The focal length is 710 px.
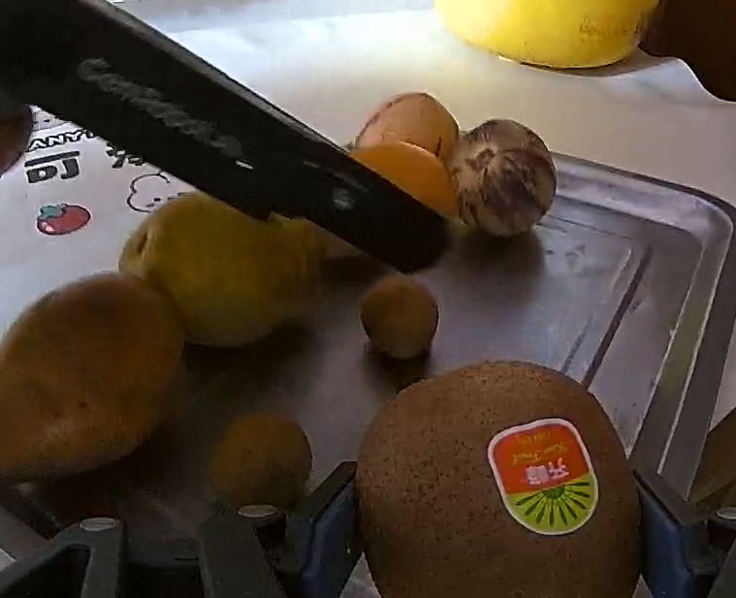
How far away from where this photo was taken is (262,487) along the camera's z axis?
7.27 inches

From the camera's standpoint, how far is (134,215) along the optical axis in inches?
12.85

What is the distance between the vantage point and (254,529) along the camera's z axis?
9.5 cm

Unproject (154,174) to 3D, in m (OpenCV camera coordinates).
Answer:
(-0.111, -0.062, 0.358)

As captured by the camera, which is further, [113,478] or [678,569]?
[113,478]

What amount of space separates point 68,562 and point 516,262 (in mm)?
244

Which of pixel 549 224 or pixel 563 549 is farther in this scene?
pixel 549 224

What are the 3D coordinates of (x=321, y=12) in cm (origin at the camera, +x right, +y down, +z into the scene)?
(-4.6, -24.2, 58.4)

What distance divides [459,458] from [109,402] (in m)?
0.110

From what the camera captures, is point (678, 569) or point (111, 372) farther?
point (111, 372)

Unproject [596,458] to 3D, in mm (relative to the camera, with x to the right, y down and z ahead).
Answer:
(37, 26, 111)

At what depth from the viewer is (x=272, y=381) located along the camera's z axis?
0.785 feet

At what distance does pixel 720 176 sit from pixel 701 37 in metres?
0.277

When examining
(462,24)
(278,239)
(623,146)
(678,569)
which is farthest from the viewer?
(462,24)

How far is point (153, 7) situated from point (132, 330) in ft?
1.359

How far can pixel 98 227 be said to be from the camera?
0.316 meters

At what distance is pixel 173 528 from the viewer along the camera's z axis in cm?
18.9

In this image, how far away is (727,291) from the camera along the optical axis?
253 millimetres

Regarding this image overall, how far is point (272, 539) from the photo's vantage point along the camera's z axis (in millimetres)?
98

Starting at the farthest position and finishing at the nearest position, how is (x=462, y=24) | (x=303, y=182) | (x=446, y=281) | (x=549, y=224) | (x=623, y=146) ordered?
(x=462, y=24) → (x=623, y=146) → (x=549, y=224) → (x=446, y=281) → (x=303, y=182)

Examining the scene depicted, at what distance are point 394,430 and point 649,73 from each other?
1.636 feet

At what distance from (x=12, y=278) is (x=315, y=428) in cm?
15.7

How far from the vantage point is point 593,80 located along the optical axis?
1.658ft
